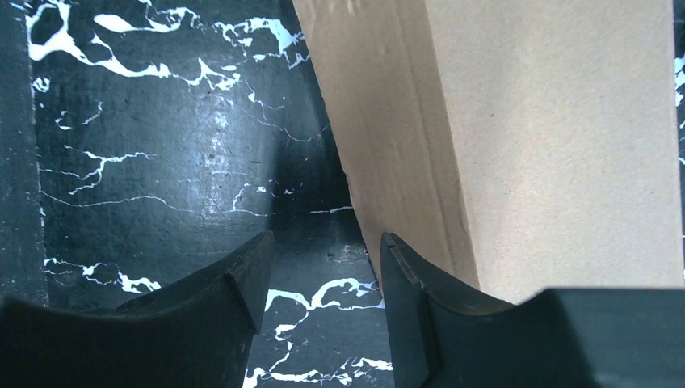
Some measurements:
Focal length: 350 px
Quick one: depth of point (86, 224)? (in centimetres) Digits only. 17.1
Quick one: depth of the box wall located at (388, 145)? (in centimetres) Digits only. 15.5
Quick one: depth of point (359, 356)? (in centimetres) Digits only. 20.4
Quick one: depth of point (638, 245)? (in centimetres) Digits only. 16.6
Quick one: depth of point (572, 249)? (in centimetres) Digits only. 16.0
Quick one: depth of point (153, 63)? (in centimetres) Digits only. 15.8
